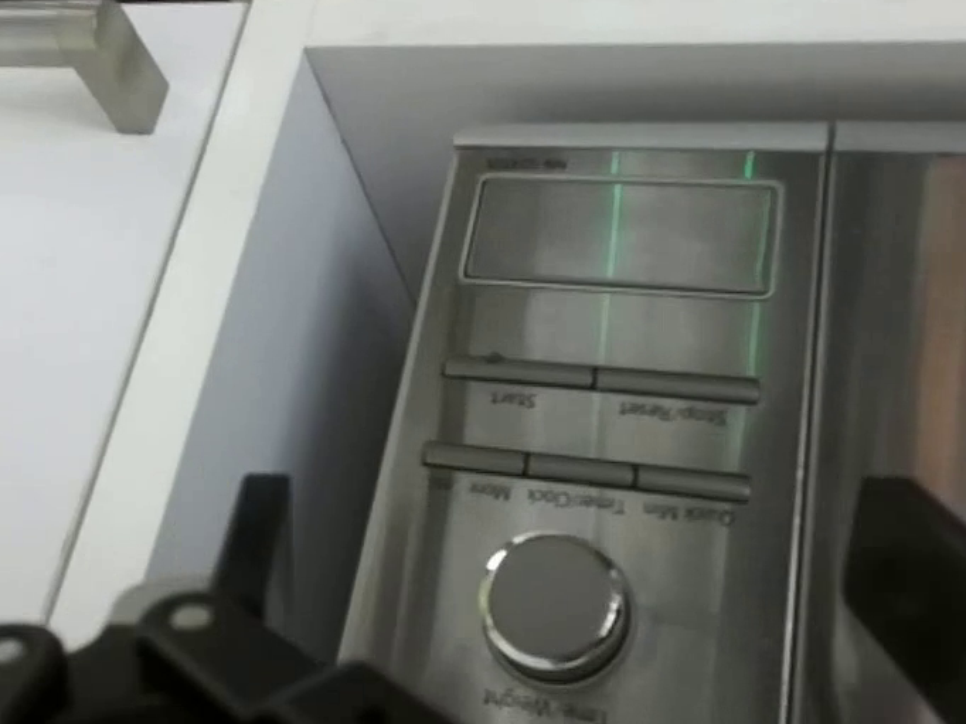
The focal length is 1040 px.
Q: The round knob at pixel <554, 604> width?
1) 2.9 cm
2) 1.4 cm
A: 1
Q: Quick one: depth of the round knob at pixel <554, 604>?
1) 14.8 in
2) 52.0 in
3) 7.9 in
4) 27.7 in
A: 3
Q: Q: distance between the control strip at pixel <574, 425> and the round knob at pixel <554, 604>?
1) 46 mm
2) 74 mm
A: 1
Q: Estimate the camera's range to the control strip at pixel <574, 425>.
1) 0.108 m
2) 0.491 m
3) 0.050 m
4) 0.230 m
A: 4
